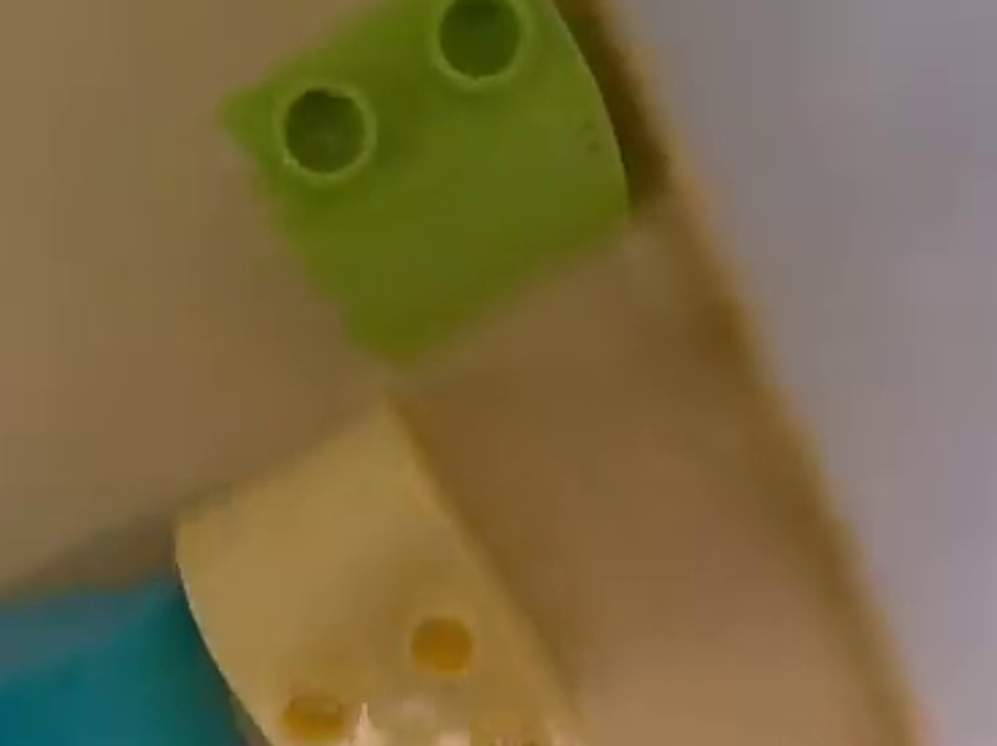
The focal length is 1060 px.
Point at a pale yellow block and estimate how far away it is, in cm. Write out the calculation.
Position in the image: (341, 612)
Opposite edges: (255, 721), (501, 573)
Size in pixels = sqrt((501 - 255)^2 + (721 - 573)^2) = 287 px
Real size ≈ 3.3 cm
Distance = focal length * real size / size in pixels = 1060 * 3.3 / 287 = 12.2 cm
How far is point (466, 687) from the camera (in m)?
0.123
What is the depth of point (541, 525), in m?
0.141
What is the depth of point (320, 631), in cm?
12.3
